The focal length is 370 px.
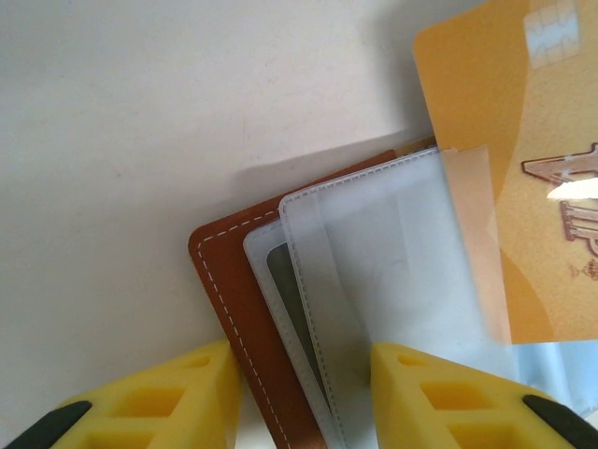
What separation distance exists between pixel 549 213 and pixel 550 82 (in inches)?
1.16

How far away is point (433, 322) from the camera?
0.316ft

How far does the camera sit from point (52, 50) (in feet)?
0.254

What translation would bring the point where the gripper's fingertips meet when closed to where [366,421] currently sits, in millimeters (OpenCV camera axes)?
(16, 16, 1)

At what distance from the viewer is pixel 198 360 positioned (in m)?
0.081

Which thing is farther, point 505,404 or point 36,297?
point 36,297

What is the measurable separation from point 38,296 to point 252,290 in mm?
48

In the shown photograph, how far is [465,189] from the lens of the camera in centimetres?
9.0

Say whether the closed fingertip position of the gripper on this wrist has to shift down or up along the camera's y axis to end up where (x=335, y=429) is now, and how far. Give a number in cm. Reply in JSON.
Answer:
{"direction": "down", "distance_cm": 1.8}

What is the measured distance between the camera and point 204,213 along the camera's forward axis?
0.089 m

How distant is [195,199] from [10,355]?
0.179 ft

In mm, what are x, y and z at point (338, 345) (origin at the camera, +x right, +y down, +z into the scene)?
(10, 30, 90)

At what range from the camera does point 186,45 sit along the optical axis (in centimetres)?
8.3

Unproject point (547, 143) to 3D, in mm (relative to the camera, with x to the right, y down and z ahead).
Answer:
(55, -18, 81)

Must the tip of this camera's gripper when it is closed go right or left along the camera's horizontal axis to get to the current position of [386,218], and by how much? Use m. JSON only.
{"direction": "right", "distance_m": 0.019}

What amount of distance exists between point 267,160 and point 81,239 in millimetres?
47

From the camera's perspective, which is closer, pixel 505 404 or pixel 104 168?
pixel 505 404

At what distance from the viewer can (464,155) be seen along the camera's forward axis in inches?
3.47

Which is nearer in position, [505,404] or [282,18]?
[505,404]

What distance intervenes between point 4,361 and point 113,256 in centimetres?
3.3

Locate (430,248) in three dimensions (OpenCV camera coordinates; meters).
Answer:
(0.033, 0.006, 0.093)

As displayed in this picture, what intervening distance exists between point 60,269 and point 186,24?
63mm

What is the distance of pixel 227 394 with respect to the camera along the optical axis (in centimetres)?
7.8

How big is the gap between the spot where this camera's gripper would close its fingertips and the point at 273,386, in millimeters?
10

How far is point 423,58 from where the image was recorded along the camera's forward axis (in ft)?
0.280
